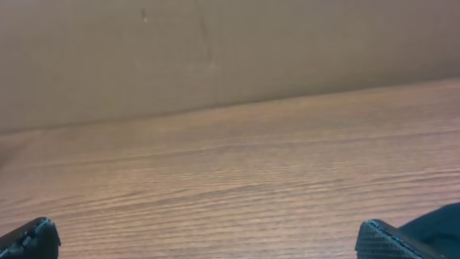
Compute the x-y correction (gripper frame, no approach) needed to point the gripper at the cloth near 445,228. The gripper should go 21.4 cm to the right and 13.9 cm down.
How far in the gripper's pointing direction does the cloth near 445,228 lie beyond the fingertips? Approx. 14.9 cm.
